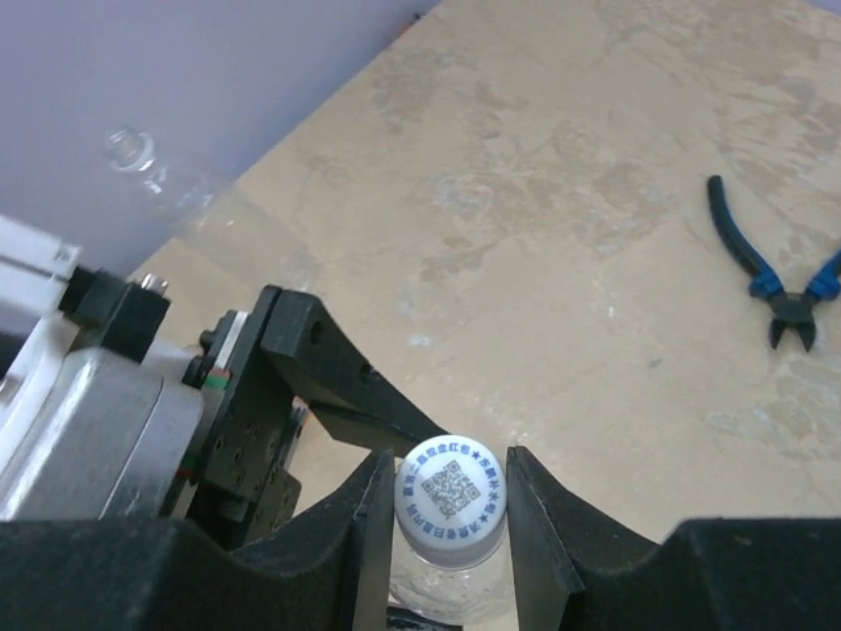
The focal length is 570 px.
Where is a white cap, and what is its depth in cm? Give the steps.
Location: (452, 492)
Endpoints: (450, 435), (450, 568)
Size in pixels = 568 - 435 = 133 px
Physical size: about 2.9 cm
Depth = focal length * physical size / size in pixels = 570 * 2.9 / 133 = 12.4 cm
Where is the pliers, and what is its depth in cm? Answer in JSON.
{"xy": [793, 305], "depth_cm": 38.8}
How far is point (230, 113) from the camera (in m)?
0.63
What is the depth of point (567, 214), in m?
0.49
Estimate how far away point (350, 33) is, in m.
0.65
